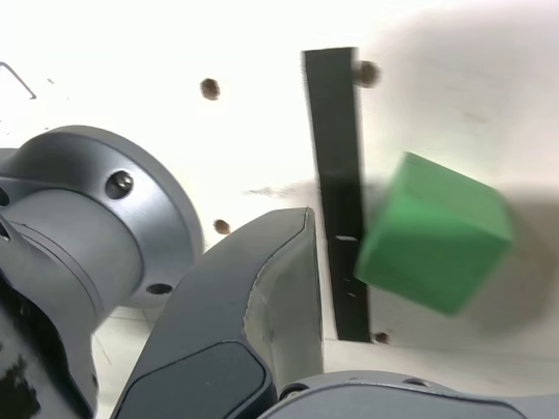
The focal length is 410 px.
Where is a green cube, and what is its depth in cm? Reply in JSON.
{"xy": [440, 233], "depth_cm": 13.3}
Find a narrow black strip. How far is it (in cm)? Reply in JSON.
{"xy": [329, 67], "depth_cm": 15.0}
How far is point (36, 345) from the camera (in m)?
0.148
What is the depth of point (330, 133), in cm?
16.4
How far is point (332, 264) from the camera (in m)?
0.200
